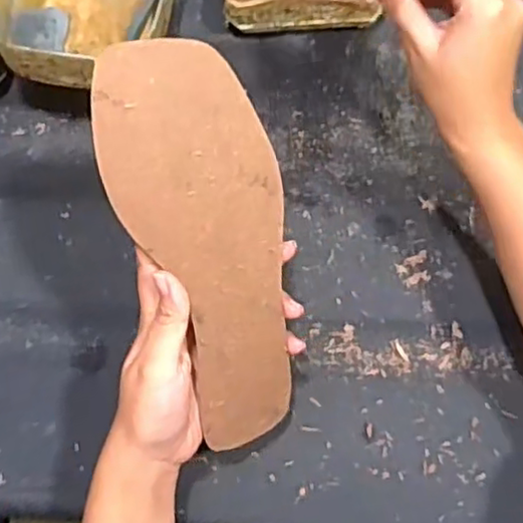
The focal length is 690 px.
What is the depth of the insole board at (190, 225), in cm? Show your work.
Opposite edges: (125, 41), (280, 422)
True size ≈ 22.5 cm
Size in the image = √((280 - 125)² + (422 - 41)²) = 411 px
Depth = focal length × true size / size in the image = 690 × 22.5 / 411 = 37.8 cm
